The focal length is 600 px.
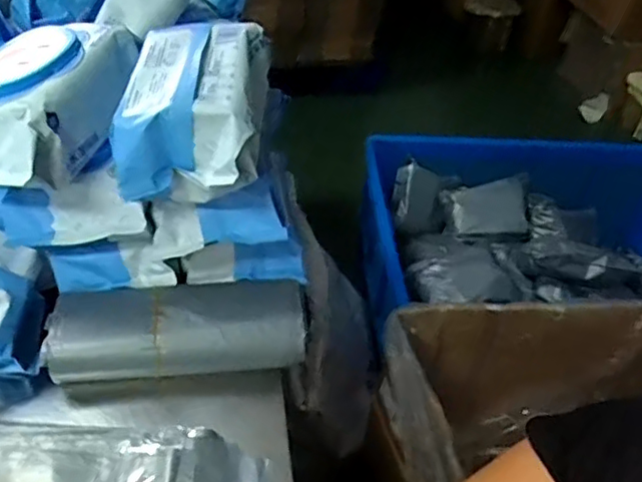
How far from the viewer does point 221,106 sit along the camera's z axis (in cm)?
43.0

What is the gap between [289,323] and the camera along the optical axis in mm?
498

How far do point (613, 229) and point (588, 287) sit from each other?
13.46 inches

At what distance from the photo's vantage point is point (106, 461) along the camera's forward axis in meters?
0.44

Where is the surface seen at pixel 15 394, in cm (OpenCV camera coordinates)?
(-25.7, 12.9, 51.2)

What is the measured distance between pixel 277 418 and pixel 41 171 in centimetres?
25.9

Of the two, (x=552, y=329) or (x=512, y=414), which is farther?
(x=512, y=414)

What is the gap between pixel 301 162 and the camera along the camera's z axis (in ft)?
4.73

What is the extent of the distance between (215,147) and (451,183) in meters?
0.90

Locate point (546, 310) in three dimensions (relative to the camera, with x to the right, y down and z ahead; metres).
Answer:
(0.307, 0.094, 0.813)

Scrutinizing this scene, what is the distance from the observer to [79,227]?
1.566 ft

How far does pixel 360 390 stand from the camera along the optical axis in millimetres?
1011

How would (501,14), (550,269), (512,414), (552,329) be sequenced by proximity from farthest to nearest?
(501,14) > (550,269) > (512,414) > (552,329)

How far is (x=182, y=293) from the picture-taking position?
510mm

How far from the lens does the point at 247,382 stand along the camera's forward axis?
508mm

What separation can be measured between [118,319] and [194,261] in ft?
0.29

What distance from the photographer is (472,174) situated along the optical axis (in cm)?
126.3

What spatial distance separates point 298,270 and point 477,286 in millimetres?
578

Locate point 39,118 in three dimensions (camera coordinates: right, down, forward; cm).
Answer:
(-19.4, -8.4, 41.6)

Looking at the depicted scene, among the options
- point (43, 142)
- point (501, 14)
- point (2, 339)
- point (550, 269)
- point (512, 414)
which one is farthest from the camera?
point (501, 14)

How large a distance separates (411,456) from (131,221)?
1.287 ft

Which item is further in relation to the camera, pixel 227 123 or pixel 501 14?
pixel 501 14

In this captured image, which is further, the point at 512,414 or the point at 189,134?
the point at 512,414
